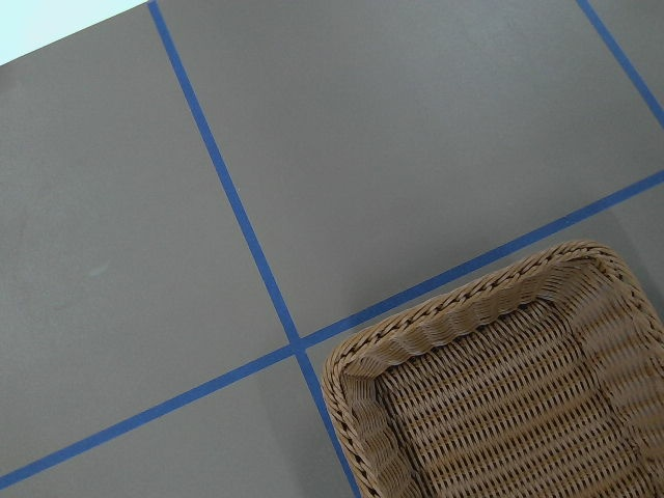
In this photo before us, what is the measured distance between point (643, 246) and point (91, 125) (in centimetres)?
54.4

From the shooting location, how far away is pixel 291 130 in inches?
18.81

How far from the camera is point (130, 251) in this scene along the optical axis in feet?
1.509

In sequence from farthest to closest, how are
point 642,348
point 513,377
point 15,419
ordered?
1. point 15,419
2. point 513,377
3. point 642,348

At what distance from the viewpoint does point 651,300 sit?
1.375ft

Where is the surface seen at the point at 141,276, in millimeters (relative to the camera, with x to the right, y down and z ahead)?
(-180, 24, 454)

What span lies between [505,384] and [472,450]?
0.197ft

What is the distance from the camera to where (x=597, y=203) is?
44.2cm

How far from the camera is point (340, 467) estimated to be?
40.5 cm

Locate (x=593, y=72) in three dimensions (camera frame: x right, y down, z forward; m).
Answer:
(0.257, -0.176, 0.472)

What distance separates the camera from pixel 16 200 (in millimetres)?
479

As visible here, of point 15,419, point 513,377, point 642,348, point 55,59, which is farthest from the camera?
point 55,59

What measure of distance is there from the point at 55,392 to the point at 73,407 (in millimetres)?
22

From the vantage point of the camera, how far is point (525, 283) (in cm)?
38.4

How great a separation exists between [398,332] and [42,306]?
0.336 meters

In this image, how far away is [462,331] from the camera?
1.326ft

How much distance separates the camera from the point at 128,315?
0.446 meters

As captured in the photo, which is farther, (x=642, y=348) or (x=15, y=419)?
(x=15, y=419)

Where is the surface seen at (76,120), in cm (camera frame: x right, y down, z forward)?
(-26.4, -13.4, 49.5)

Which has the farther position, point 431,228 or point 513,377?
point 431,228

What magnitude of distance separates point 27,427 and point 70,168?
248 mm

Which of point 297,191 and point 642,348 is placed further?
point 297,191

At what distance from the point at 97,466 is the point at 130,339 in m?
0.111
